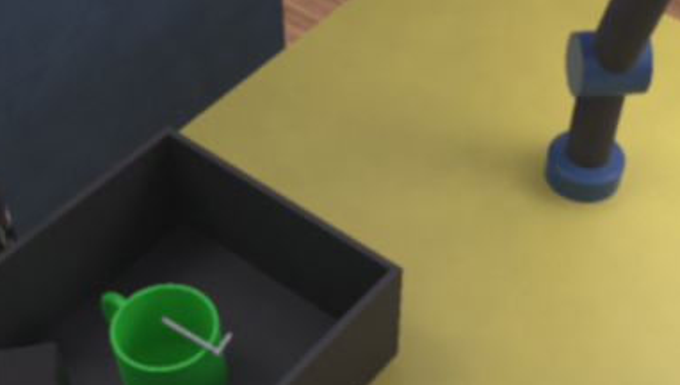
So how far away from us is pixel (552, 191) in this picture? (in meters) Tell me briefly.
1.095 metres from the camera.
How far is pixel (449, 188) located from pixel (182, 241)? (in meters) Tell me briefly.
Around 0.268 metres, point to point.
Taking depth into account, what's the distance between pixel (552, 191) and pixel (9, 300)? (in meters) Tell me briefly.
Looks like 0.524 metres.
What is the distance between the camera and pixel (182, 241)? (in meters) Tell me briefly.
Estimated at 1.050 metres.
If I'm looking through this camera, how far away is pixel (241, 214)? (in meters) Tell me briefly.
It's roughly 0.984 metres from the lens.
